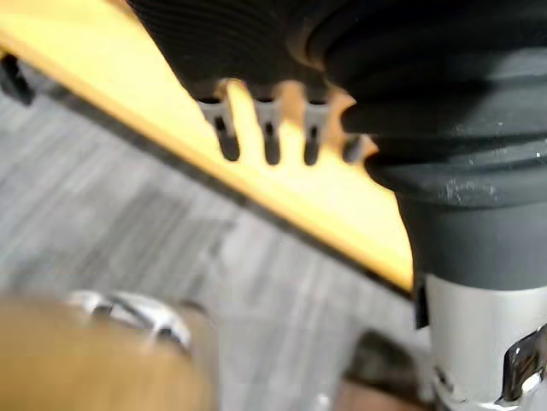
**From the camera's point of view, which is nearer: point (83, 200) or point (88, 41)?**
Point (88, 41), I think.

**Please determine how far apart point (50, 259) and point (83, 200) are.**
I'd say 118mm.

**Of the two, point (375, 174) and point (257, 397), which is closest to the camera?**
Point (375, 174) is in front.

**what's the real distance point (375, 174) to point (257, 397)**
The distance is about 602mm.

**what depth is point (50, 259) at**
460mm.

